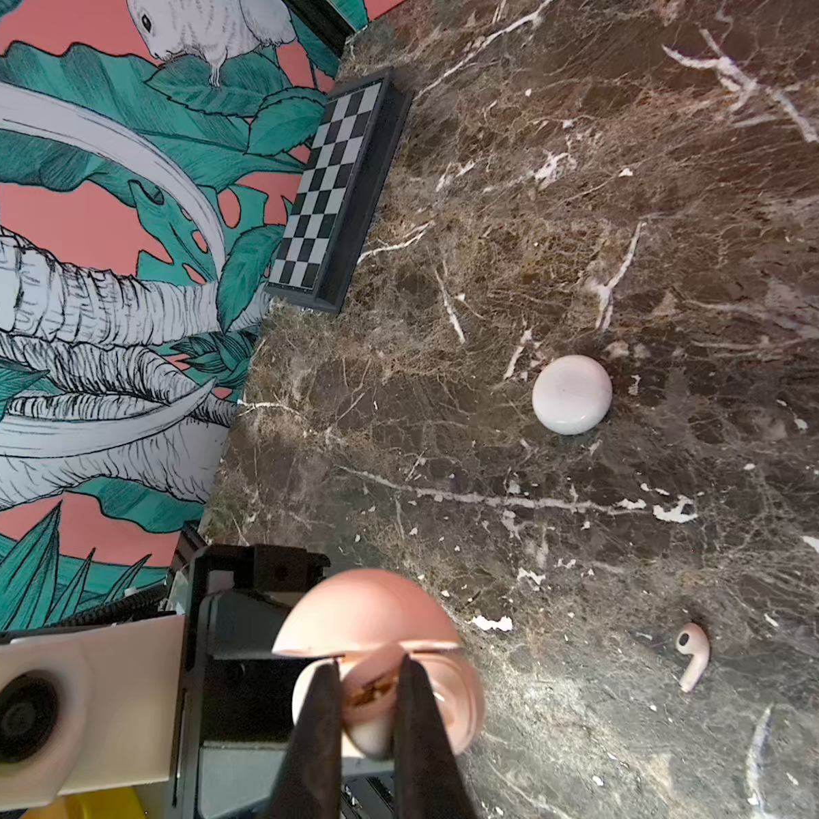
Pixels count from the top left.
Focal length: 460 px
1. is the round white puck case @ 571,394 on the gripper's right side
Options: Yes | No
Yes
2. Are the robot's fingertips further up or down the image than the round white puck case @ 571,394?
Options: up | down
down
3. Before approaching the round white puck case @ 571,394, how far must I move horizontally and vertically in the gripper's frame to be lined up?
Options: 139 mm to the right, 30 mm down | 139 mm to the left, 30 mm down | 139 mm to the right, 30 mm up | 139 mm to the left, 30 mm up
139 mm to the right, 30 mm down
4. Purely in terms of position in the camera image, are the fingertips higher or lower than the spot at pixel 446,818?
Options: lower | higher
higher
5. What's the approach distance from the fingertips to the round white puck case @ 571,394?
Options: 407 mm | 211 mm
211 mm
